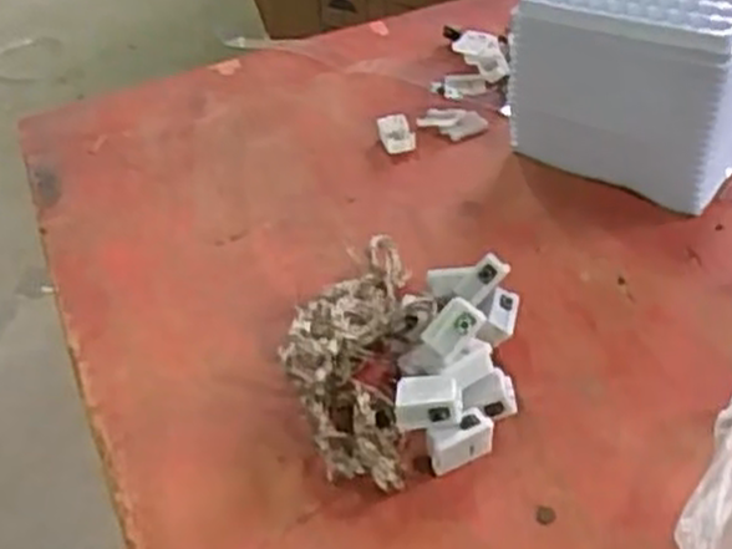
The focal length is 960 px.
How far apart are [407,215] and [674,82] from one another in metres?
0.165

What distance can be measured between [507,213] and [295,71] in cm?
21.7

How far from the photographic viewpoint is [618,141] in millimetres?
533

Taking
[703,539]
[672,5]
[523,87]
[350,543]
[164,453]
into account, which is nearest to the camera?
[703,539]

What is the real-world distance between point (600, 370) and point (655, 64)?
0.547 feet

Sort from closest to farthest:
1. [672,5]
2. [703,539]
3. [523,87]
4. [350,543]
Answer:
[703,539]
[350,543]
[672,5]
[523,87]

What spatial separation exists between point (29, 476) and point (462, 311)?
0.829 meters

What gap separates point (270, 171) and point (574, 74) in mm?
193

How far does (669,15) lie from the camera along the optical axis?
0.482m

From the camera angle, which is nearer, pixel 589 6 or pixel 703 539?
pixel 703 539

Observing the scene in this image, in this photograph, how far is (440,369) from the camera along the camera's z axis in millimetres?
415

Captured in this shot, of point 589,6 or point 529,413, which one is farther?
point 589,6

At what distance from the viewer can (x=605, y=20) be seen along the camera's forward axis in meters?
0.494

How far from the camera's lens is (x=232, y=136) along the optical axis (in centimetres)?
63.1

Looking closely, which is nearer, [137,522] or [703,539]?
[703,539]

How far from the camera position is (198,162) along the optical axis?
612 millimetres

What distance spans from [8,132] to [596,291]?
49.95 inches

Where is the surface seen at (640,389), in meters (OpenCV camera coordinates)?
(0.127, 0.053, 0.434)

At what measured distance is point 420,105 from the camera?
2.021 ft

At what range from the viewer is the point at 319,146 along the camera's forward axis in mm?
613

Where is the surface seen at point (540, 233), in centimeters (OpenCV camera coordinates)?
(9.8, -2.3, 52.6)

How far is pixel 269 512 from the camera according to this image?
0.411 m

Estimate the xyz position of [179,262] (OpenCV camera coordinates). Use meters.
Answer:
(-0.095, -0.008, 0.540)
